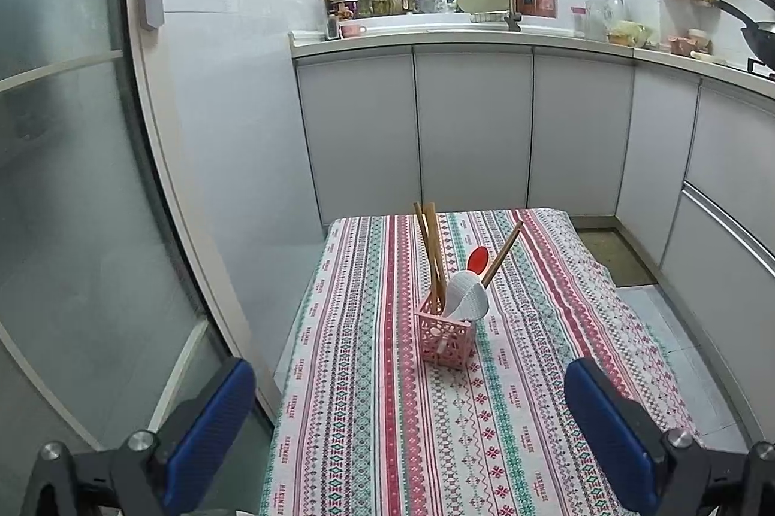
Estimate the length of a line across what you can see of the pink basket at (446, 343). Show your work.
Real span ≈ 7.8 cm
Edge pixels: (417, 323), (469, 354)
Apparent span = √((469 − 417)² + (354 − 323)²) = 61 px
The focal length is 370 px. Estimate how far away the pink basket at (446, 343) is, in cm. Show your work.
Distance from the camera = focal length × real span / apparent span = 370 × 7.8 / 61 = 47.3 cm
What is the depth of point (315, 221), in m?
1.216
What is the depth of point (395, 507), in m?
0.318
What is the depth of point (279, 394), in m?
0.605
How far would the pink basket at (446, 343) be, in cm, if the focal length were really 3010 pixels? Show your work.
Distance from the camera = focal length × real span / apparent span = 3010 × 7.8 / 61 = 384.9 cm
